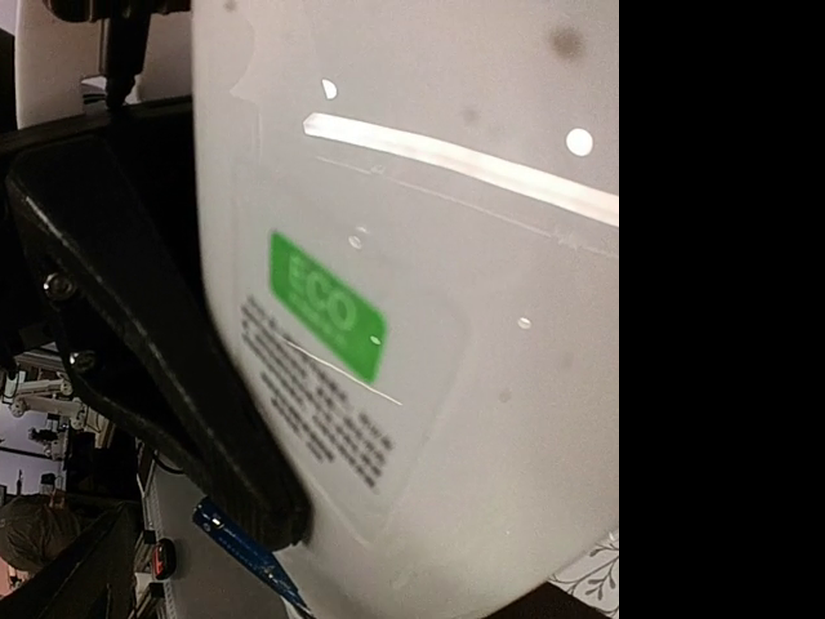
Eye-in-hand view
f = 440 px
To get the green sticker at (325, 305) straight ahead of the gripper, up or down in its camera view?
up

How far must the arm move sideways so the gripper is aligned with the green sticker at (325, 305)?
0.003 m right

